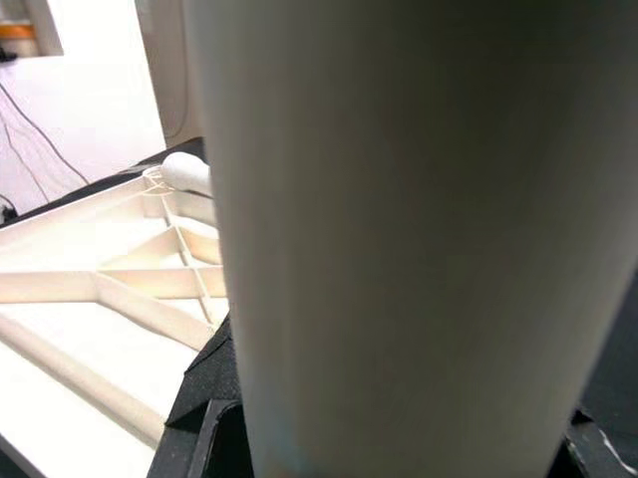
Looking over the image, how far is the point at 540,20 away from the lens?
0.123 feet

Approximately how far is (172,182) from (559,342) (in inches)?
12.91

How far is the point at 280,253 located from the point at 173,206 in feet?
0.998

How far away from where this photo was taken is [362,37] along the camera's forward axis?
3.9cm

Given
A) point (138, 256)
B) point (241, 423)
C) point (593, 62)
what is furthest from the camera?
point (138, 256)

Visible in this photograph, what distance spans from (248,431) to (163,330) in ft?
0.698

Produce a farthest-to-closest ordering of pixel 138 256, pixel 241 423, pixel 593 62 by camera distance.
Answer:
pixel 138 256
pixel 241 423
pixel 593 62

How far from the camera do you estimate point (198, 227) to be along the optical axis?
0.996 feet

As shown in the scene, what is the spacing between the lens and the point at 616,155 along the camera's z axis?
4.2 cm

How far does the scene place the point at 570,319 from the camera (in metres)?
0.049

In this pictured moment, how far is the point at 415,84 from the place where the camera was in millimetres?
40

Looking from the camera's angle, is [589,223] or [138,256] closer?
[589,223]

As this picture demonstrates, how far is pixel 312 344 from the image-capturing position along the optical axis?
0.052 meters

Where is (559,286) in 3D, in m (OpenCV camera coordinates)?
(0.027, 0.006, 0.046)

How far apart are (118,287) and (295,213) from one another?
0.959 ft

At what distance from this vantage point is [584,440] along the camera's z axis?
6.2 centimetres

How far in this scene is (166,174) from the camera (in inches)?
13.27

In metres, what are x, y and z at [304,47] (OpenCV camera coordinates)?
(-0.002, -0.019, 0.040)

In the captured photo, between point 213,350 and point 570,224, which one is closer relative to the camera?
point 570,224

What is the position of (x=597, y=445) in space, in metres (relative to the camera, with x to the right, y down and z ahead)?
(0.042, 0.032, 0.062)

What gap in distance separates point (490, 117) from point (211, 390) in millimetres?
57

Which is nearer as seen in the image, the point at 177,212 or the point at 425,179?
the point at 425,179
